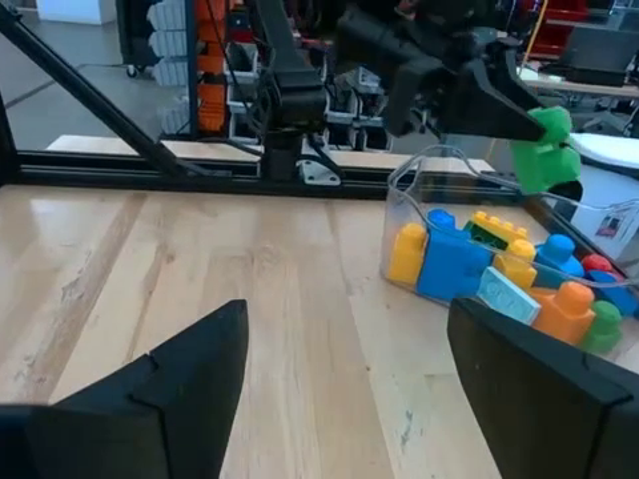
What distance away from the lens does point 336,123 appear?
6.926ft

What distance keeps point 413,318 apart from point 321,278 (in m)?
0.100

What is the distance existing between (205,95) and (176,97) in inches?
7.82

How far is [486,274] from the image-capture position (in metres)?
0.423

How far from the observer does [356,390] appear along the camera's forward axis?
330 millimetres

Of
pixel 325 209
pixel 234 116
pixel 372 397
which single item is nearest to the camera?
pixel 372 397

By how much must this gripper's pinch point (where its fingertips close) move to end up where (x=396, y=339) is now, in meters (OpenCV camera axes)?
(0.061, 0.070, 0.273)

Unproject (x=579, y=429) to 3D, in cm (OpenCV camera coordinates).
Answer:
(3.7, 2.7, 6.2)

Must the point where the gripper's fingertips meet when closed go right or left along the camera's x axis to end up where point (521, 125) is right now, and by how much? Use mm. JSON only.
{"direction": "right", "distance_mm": 145}

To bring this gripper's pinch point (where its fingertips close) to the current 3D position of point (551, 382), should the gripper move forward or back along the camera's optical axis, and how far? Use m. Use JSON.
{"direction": "back", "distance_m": 0.042}

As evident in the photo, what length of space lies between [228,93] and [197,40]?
0.310m

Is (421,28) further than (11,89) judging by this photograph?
No

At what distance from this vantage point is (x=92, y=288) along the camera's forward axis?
15.36 inches

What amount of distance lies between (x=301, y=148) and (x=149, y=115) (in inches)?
106.08

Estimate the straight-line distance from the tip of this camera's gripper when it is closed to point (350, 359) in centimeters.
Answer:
26.1

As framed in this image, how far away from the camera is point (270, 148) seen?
1.847 ft

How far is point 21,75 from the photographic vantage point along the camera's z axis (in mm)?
3306

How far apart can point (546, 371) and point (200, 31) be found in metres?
2.518

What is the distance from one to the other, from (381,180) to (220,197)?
23.4 cm

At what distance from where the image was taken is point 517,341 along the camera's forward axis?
0.079 metres

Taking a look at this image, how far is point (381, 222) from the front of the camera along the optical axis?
1.828 ft

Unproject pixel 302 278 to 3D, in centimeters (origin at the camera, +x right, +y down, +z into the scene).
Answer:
(-1.7, 4.0, 44.1)

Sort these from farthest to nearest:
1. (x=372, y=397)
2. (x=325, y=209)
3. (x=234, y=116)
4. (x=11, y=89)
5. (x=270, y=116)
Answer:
(x=11, y=89) → (x=234, y=116) → (x=325, y=209) → (x=270, y=116) → (x=372, y=397)

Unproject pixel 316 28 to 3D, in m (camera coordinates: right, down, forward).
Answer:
(-0.004, -0.204, 0.414)

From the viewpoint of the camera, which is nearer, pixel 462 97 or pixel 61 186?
pixel 462 97

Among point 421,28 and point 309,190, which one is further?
point 309,190

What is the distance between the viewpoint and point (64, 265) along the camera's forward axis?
1.352 ft
